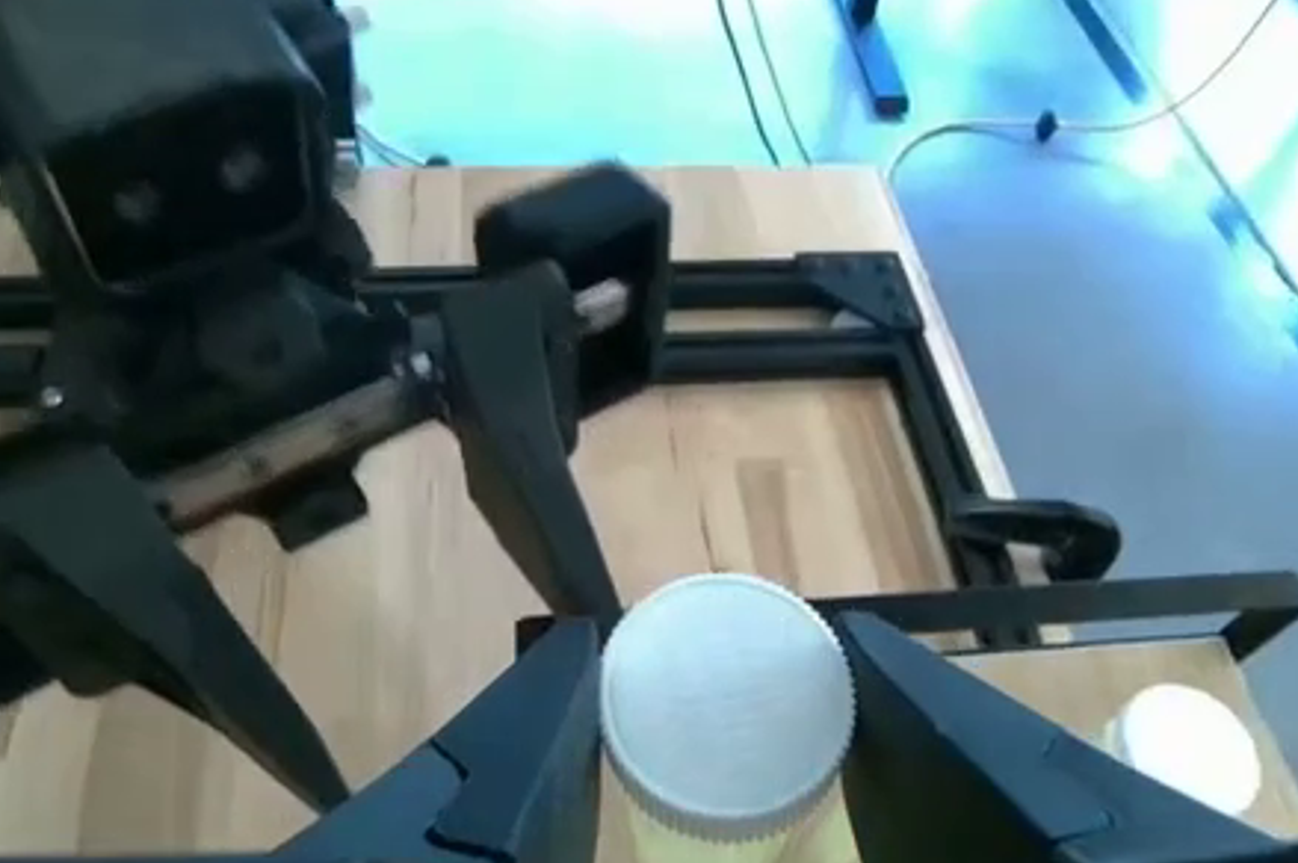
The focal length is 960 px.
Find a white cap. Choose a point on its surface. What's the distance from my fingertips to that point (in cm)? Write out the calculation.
Where the fingertips would meet: pixel (729, 655), depth: about 10.9 cm
White cap: pixel (722, 657), depth: about 9.5 cm
Forward = object depth - fingertip depth = 9.5 - 10.9 = -1.4 cm
Right of the fingertips: about -0.2 cm
Down from the fingertips: about -0.2 cm
Straight-line distance = sqrt(forward^2 + right^2 + down^2) = sqrt((-1.4)^2 + (-0.2)^2 + (-0.2)^2) = 1.4 cm
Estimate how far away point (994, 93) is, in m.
2.319
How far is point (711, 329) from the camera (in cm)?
52.5
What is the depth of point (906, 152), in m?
2.147
